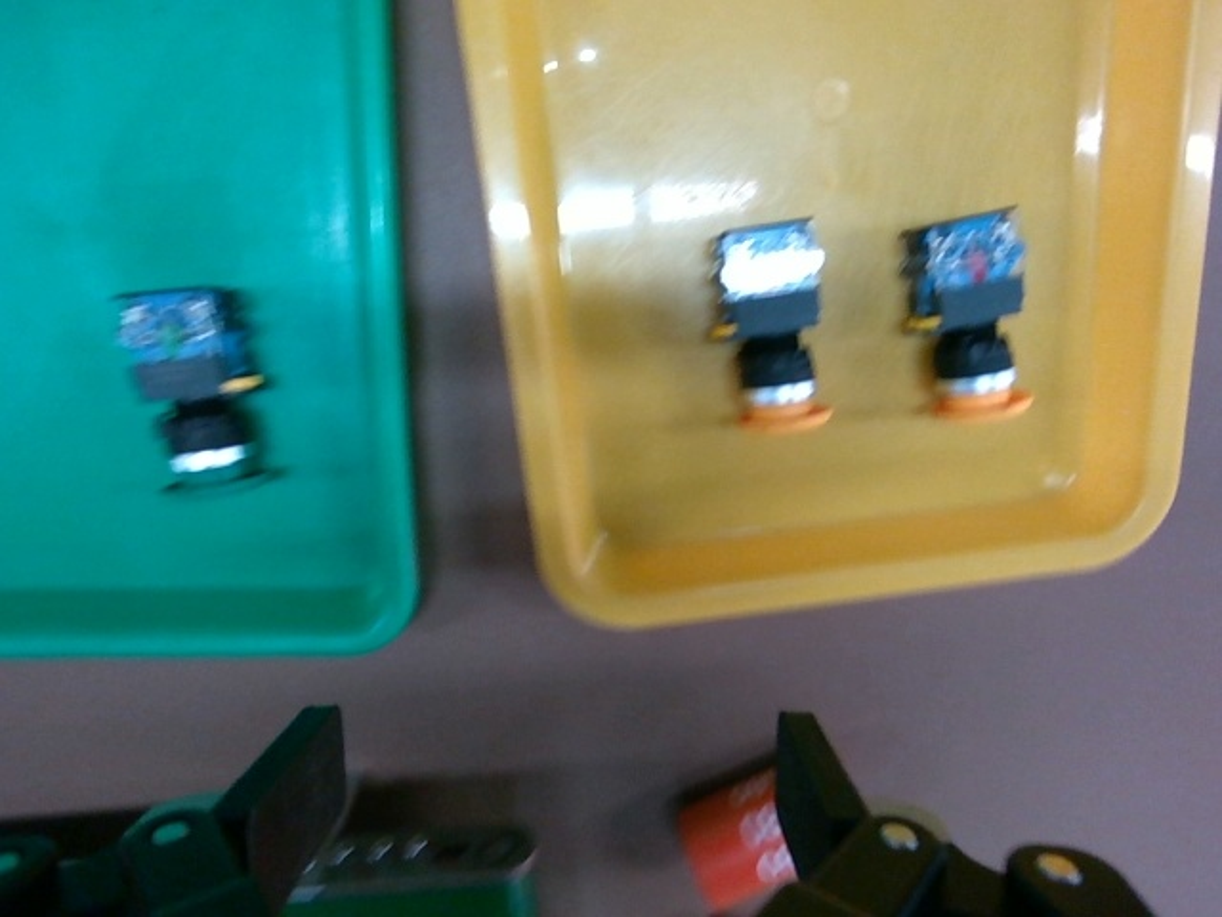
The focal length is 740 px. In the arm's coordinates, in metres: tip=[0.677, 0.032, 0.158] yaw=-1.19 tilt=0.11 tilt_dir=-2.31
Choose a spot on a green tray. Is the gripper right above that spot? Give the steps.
Green tray: pixel (193, 142)
Spot straight below the gripper: (568, 539)
Error right in the image ≈ -0.136 m
Error up in the image ≈ 0.153 m
Image right, in the arm's axes = (cos(yaw), sin(yaw)) = (cos(-1.19), sin(-1.19)) = (0.372, -0.928)
Image up, in the arm's axes = (-sin(yaw), cos(yaw)) = (0.928, 0.372)
Move = error right × image right + error up × image up = -0.136 × (0.372, -0.928) + 0.153 × (0.928, 0.372) = (0.091, 0.183) m
New position = tip + move = (0.677, 0.032) + (0.091, 0.183) = (0.768, 0.215) m
Distance to move = √(0.091² + 0.183²) = 0.204 m
Lined up (within 0.02 m)? 0.204 ≥ 0.02, so no
